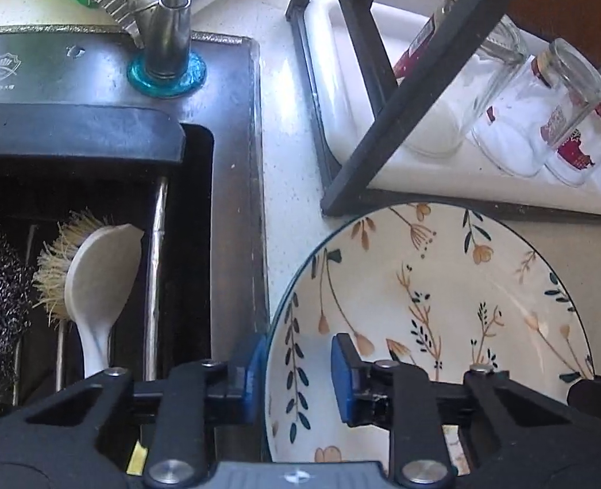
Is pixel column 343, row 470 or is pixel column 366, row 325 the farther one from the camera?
Pixel column 366, row 325
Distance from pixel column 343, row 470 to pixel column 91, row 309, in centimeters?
18.1 centimetres
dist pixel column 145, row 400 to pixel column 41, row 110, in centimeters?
17.5 centimetres
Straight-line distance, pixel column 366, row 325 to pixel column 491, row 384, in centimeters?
9.4 centimetres
